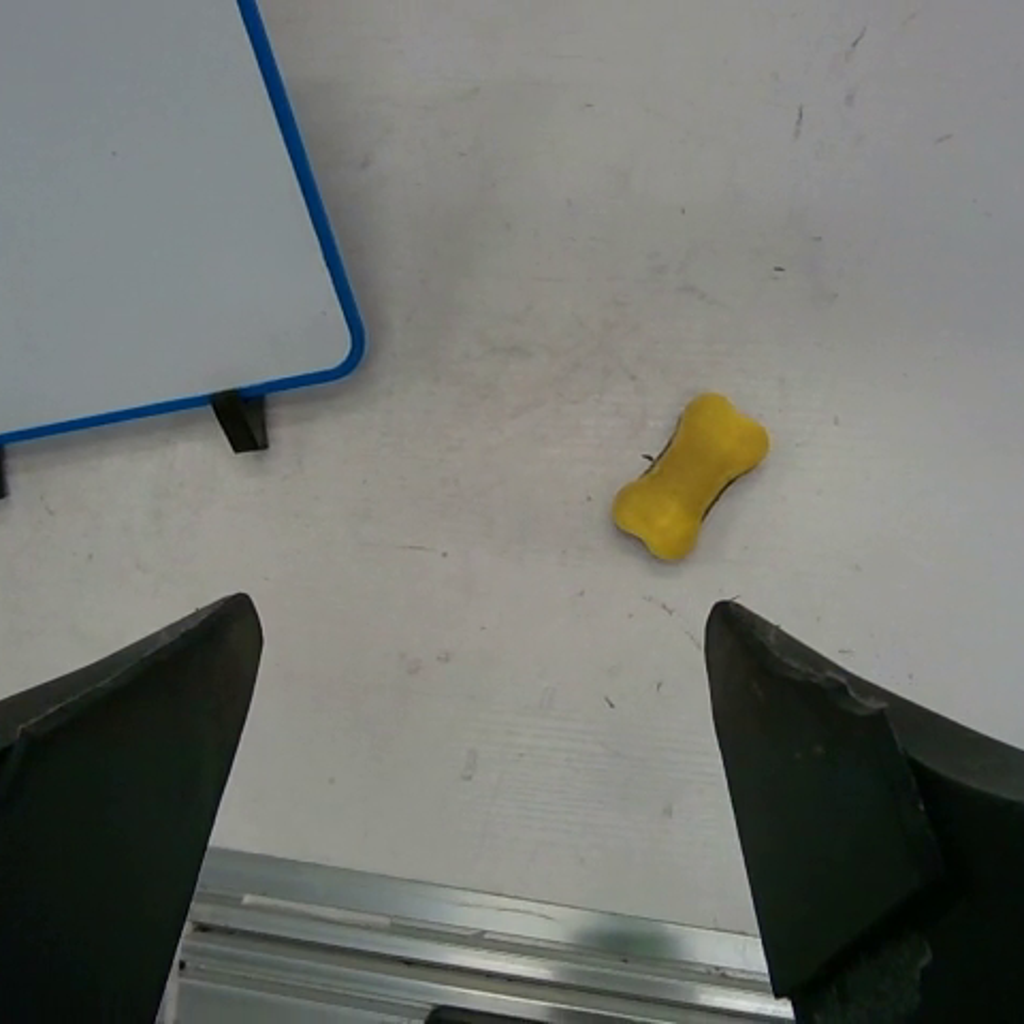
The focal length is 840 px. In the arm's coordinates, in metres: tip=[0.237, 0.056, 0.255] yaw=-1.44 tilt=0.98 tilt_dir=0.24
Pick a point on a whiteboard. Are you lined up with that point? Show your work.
Whiteboard: pixel (80, 229)
Spot straight below the gripper: (582, 604)
Gap right in the image ≈ -0.202 m
Gap up in the image ≈ 0.154 m
Image right, in the arm's axes = (cos(yaw), sin(yaw)) = (cos(-1.44), sin(-1.44)) = (0.130, -0.991)
Image up, in the arm's axes = (-sin(yaw), cos(yaw)) = (0.991, 0.130)
Move = gap right · image right + gap up · image up = -0.202 · (0.130, -0.991) + 0.154 · (0.991, 0.130) = (0.126, 0.220) m
Target = tip + move = (0.237, 0.056) + (0.126, 0.220) = (0.363, 0.276) m
Distance to move = √(0.126² + 0.220²) = 0.254 m
Lined up (within 0.02 m)? 0.254 ≥ 0.02, so no
